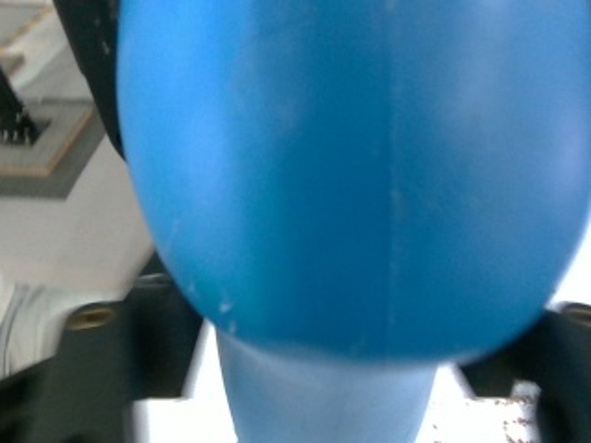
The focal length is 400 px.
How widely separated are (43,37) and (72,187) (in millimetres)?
1286

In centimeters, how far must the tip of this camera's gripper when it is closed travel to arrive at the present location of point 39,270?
122.1

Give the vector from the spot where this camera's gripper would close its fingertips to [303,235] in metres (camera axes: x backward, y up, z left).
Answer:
(0.065, 0.005, 0.002)

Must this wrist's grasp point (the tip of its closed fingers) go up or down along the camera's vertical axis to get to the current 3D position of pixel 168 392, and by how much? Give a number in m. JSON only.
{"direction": "down", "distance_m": 0.026}

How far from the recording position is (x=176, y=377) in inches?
2.96

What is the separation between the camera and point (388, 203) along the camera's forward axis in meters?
0.05

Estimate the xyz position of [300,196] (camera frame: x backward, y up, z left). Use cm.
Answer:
(-4.7, 0.3, 0.0)

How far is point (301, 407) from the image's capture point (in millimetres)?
73

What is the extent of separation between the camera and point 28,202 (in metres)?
1.27

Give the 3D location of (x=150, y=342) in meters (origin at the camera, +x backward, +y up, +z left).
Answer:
(-0.073, -0.023, 0.027)

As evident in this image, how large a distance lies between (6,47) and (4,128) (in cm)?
91.0

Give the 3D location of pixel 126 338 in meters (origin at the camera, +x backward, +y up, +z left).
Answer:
(-0.063, -0.019, 0.027)

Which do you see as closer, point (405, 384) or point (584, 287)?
point (405, 384)

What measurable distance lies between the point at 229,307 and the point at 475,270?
0.03 meters

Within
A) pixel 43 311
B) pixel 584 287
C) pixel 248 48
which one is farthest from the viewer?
pixel 43 311

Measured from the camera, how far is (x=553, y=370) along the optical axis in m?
0.06

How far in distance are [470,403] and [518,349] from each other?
0.688 feet

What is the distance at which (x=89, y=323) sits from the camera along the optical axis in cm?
6.7

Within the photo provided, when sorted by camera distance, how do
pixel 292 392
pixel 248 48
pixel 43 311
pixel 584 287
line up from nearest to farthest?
pixel 248 48, pixel 292 392, pixel 584 287, pixel 43 311

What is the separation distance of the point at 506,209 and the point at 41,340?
0.45 meters

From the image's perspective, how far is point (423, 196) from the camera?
47mm

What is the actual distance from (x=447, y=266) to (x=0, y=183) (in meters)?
1.64

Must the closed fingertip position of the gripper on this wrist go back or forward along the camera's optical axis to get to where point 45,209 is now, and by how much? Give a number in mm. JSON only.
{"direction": "forward", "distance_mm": 1135}

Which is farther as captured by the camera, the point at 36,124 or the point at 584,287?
the point at 36,124

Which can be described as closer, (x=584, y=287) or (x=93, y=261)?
(x=584, y=287)

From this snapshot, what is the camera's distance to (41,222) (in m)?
1.21

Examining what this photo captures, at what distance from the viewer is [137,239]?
46.06 inches
